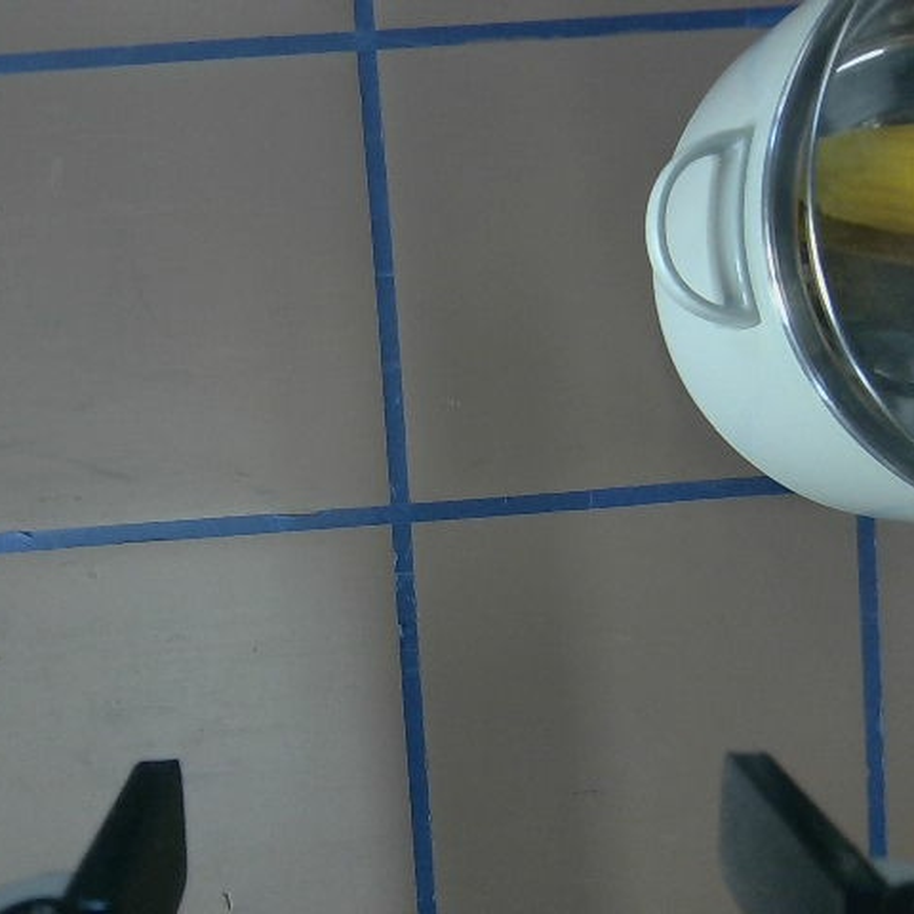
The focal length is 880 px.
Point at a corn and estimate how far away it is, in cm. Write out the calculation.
Location: (907, 179)
Opposite edges: (898, 126), (898, 231)
Apparent span = 231 - 126 = 105 px
True span ≈ 4.3 cm
Distance from the camera = focal length · true span / apparent span = 880 · 4.3 / 105 = 36.0 cm
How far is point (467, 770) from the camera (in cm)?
45.3
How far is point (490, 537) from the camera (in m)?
0.449
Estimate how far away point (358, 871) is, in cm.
45.4
